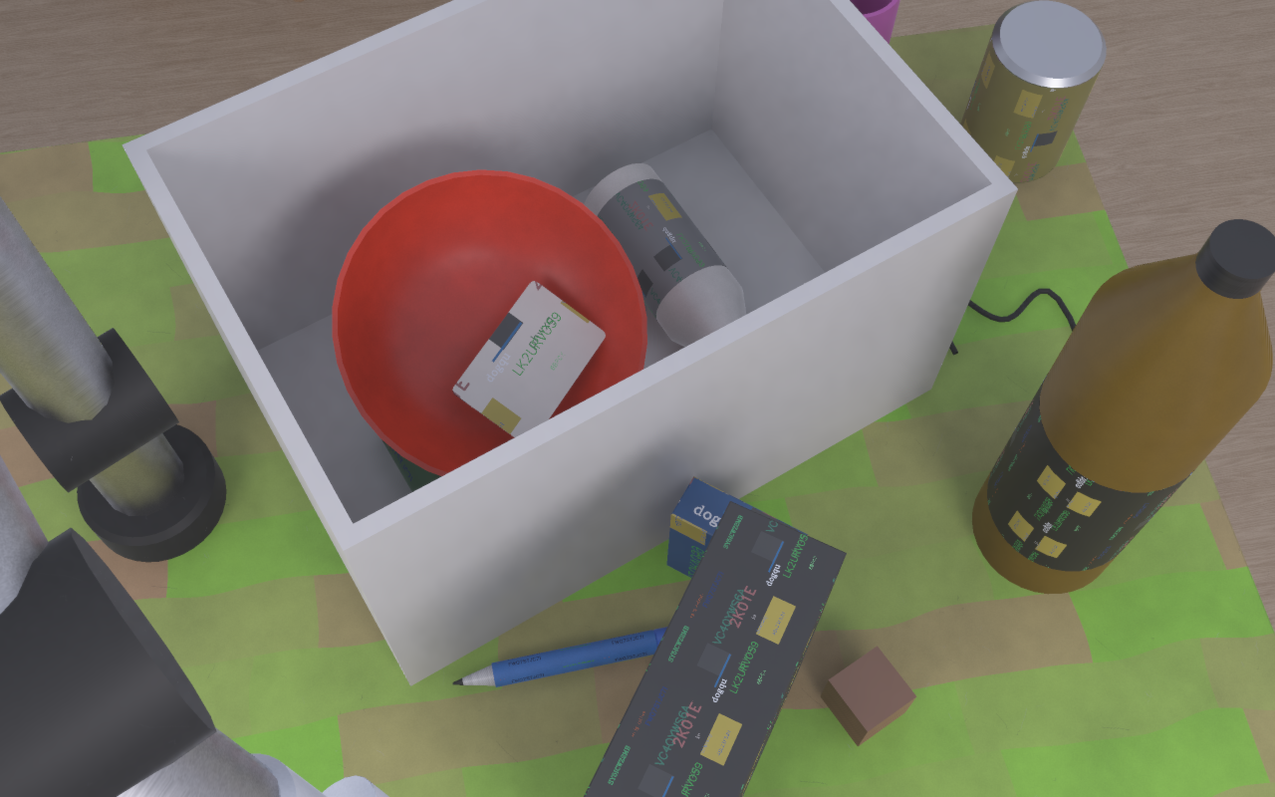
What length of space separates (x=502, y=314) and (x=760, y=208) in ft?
0.774

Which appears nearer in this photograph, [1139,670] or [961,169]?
[961,169]

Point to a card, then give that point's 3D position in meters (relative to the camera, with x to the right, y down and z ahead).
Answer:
(529, 362), at (-0.062, -0.021, 0.785)

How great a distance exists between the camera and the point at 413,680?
0.798 meters

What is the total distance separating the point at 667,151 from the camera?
3.209 feet

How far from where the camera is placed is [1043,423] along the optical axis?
0.711 meters

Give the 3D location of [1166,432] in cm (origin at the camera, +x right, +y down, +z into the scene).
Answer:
(24.5, 1.6, 63.6)

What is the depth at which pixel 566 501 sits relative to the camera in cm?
70.4

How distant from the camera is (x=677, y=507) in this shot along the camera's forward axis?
768 mm

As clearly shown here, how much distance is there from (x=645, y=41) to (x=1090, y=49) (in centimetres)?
28.8

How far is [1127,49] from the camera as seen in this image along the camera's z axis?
2177 millimetres

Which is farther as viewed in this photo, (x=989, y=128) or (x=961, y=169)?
(x=989, y=128)

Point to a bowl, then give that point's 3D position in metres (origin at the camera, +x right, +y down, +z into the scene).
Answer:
[458, 296], at (-0.105, -0.060, 0.804)

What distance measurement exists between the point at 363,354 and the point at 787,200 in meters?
0.324

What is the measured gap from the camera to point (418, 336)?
0.794m

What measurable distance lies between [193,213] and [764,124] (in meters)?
0.369

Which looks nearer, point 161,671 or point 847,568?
point 161,671

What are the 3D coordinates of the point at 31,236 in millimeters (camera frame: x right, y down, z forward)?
(-416, -111, 943)

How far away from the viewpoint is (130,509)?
2.634 ft
